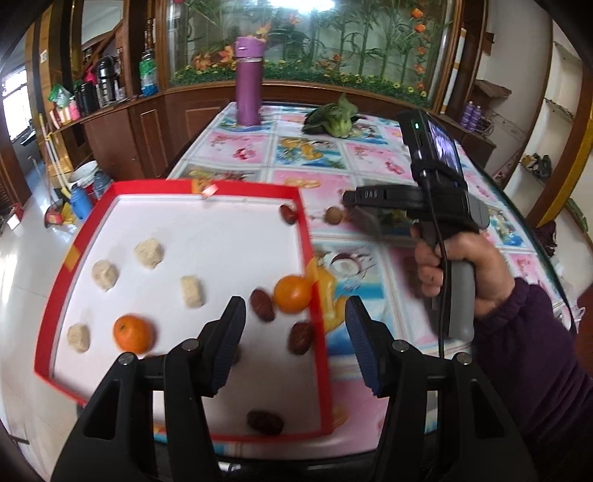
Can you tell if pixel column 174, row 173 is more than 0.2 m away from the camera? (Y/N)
Y
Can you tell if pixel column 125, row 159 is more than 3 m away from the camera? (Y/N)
N
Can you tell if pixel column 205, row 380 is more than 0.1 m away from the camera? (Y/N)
N
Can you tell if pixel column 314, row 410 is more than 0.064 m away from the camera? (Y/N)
Y
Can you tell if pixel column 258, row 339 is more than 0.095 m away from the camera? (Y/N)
Y
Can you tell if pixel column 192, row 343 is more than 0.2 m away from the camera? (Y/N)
N
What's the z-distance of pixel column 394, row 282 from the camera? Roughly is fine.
about 0.23 m
